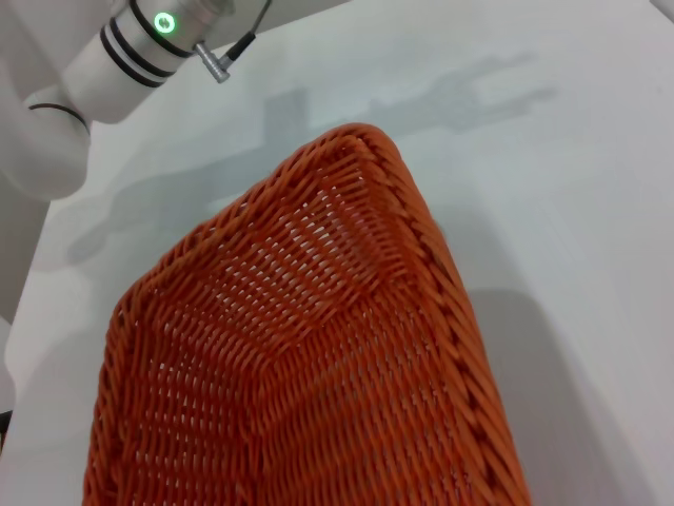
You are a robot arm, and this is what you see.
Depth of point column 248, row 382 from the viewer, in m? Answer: around 0.439 m
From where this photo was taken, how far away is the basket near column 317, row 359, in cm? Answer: around 43.3 cm
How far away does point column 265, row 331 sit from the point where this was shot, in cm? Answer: around 44.7 cm
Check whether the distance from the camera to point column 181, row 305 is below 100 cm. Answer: yes
